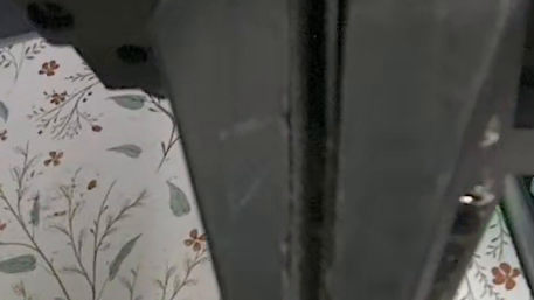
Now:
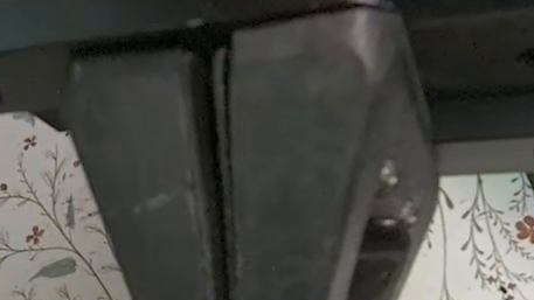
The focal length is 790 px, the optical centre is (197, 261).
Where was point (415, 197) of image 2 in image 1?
moved
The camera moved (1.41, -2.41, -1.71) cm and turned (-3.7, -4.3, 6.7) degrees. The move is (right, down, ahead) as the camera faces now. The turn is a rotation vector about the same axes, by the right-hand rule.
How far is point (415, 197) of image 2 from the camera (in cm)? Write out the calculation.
In image 1: it moved, so can't triangulate
Estimated depth ≈ 13.3 cm
